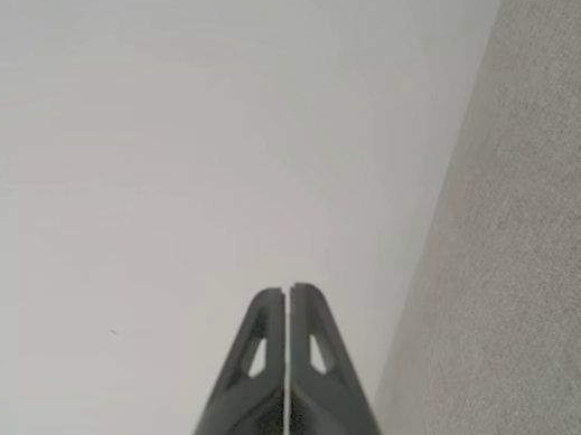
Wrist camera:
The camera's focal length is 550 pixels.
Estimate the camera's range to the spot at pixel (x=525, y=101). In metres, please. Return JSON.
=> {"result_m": 0.298}
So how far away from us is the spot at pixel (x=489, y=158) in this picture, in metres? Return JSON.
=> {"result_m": 0.341}
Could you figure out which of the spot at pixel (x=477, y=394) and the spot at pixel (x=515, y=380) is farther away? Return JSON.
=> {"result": "spot at pixel (x=477, y=394)"}
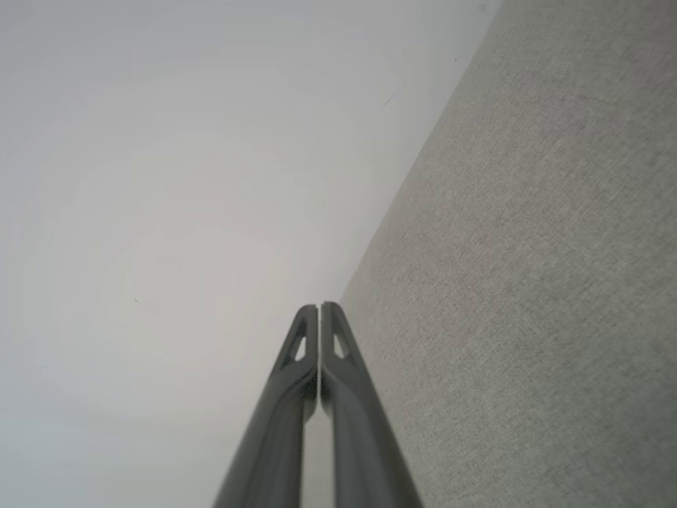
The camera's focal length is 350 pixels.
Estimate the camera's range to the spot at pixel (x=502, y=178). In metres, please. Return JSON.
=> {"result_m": 0.230}
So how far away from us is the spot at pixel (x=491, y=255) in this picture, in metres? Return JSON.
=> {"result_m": 0.218}
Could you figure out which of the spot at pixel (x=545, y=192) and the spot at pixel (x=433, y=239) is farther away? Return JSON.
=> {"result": "spot at pixel (x=433, y=239)"}
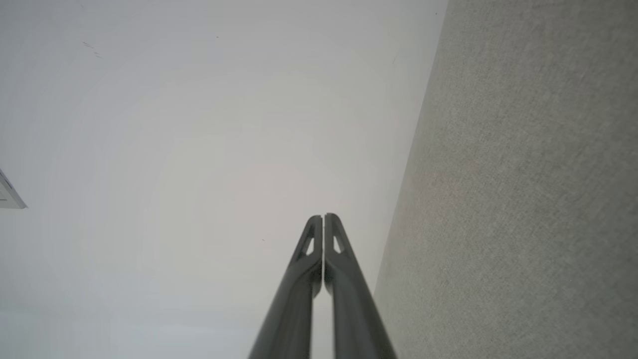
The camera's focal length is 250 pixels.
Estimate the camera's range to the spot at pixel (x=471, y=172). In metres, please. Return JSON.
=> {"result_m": 0.225}
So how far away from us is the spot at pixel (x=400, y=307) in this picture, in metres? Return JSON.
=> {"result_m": 0.414}
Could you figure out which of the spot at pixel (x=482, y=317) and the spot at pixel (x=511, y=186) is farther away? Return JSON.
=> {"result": "spot at pixel (x=482, y=317)"}
